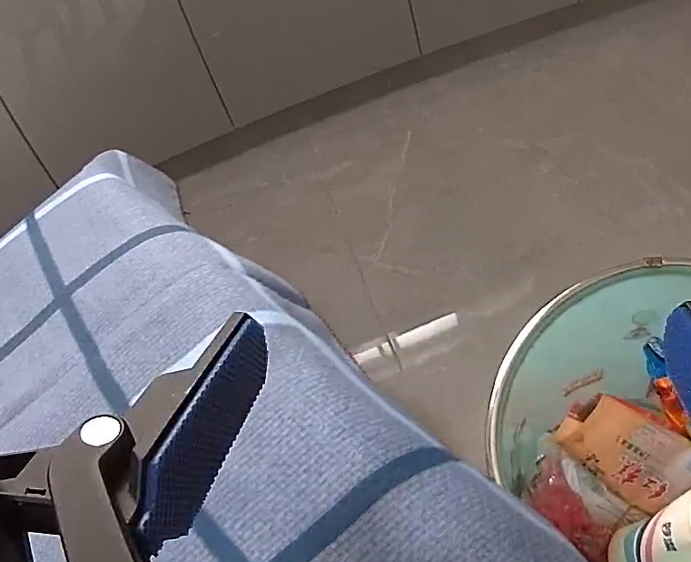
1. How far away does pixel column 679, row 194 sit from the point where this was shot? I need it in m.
~0.805m
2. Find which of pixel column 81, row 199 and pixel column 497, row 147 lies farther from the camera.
pixel column 497, row 147
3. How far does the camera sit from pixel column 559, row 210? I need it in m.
~0.870m
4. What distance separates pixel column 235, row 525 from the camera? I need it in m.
~0.203m
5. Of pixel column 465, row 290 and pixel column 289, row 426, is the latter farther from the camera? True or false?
false
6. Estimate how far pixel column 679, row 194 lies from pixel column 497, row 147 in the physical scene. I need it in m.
~0.351m
